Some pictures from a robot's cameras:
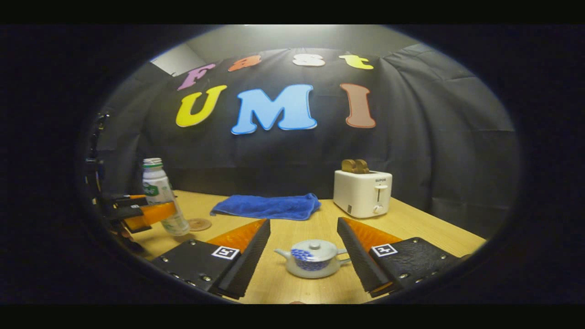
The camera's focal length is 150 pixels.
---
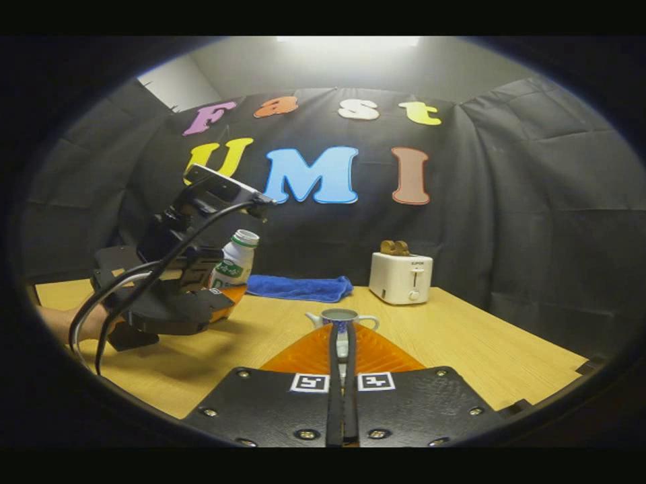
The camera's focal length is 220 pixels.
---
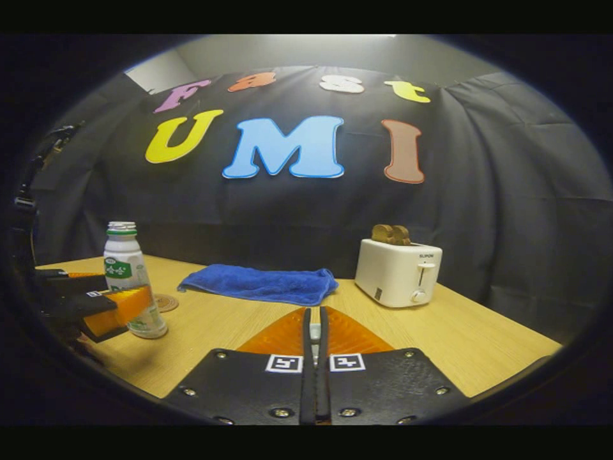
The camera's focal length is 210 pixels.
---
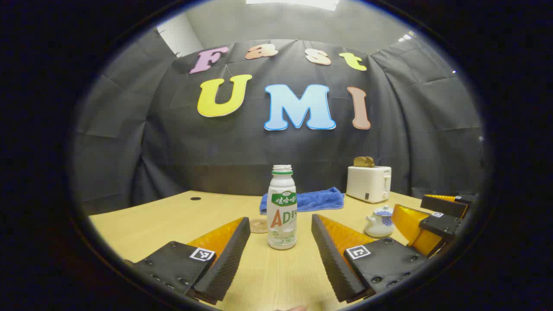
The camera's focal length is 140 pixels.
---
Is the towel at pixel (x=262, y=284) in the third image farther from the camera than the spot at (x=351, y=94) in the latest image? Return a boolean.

False

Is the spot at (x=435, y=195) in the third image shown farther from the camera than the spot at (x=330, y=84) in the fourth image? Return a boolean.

False

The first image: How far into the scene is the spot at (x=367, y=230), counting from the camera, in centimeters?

10.5 centimetres.

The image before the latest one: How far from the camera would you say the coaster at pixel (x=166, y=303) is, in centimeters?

29.4 centimetres.

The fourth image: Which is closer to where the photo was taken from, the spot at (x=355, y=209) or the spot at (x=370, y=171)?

The spot at (x=355, y=209).

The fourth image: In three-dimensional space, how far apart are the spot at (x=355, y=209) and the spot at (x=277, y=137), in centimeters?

51.0 centimetres.

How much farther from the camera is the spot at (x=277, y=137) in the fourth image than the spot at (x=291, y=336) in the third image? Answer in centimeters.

58.4 centimetres.

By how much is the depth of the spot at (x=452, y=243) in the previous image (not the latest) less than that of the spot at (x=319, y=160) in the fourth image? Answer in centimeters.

15.1 centimetres.

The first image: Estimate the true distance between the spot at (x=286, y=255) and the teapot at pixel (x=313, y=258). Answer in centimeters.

4.7 centimetres.

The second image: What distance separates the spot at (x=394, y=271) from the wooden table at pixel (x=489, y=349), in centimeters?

32.8 centimetres.

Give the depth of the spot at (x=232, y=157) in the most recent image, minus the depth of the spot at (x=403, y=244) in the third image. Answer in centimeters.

27.5 centimetres.

